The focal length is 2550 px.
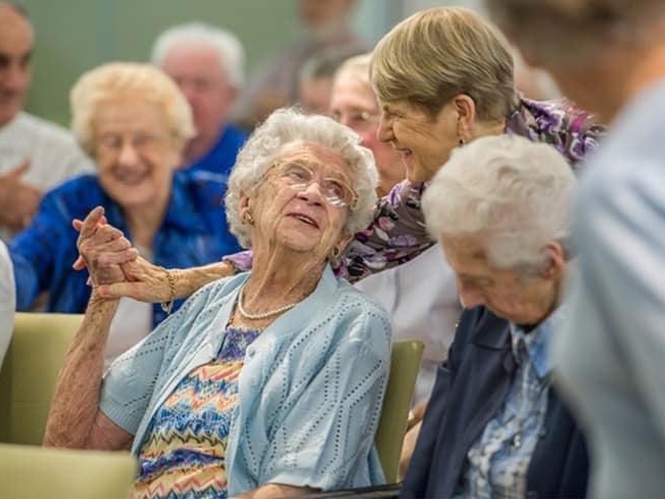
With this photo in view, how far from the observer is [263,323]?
17.4 ft

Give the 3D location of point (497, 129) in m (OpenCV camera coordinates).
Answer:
(0.34, -0.25, 5.29)

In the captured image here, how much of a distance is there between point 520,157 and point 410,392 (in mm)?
897

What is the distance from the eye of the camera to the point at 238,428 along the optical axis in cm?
488

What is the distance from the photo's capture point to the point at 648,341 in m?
2.30

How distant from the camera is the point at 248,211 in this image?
5.52 metres

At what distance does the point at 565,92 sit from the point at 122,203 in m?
5.38

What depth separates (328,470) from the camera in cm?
478

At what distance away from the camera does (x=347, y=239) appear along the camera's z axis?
547 cm

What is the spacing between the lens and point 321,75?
10.2 m

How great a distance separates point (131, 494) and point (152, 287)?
1.55 ft

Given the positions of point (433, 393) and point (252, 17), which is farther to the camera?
point (252, 17)

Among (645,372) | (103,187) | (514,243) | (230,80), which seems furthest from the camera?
(230,80)

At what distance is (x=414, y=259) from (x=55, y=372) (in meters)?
0.90

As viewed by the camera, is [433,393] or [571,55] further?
[433,393]

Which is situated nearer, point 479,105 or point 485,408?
point 485,408

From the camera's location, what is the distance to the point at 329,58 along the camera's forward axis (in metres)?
10.3

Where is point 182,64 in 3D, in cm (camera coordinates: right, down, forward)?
(-67, -83, 1144)

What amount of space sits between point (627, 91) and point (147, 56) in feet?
33.0

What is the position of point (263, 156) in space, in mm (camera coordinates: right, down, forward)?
(-150, -200, 5503)

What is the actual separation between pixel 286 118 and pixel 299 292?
0.43 metres

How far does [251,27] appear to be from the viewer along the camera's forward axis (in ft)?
41.9

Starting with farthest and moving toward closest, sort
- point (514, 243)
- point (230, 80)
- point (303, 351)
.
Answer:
point (230, 80), point (303, 351), point (514, 243)
